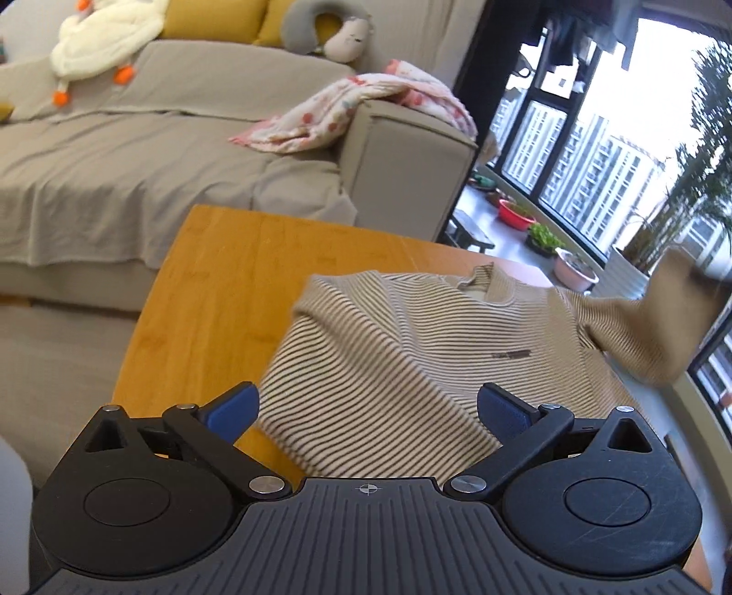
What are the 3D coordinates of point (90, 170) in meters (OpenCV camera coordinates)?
(-0.607, -0.294, 0.527)

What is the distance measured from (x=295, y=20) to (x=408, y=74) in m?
0.491

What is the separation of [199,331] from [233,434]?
15.4 centimetres

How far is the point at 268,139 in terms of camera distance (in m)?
0.776

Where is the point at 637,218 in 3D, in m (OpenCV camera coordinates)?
(1.921, -0.609, 1.821)

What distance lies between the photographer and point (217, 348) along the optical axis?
0.231 meters

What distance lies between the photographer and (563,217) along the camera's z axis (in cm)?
248.6

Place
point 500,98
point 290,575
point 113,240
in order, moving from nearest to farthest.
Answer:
point 290,575, point 113,240, point 500,98

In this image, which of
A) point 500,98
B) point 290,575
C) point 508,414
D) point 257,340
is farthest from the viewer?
point 500,98

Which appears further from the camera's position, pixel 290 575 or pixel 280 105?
pixel 280 105

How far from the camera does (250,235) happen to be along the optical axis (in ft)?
1.154

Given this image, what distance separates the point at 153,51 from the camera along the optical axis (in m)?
0.782

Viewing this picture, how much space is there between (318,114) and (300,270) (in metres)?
0.619

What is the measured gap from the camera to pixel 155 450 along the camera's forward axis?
3.21 inches

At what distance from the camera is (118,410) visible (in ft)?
0.266

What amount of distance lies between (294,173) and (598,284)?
70.63 inches

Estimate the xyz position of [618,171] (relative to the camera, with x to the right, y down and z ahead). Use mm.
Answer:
(1883, -994, 1925)

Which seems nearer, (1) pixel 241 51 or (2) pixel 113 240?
(2) pixel 113 240

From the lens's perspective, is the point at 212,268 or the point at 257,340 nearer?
the point at 257,340

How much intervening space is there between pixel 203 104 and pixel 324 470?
1240 millimetres

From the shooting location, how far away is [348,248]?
15.35 inches

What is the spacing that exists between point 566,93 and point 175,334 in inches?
129.89

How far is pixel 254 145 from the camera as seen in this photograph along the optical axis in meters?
0.766
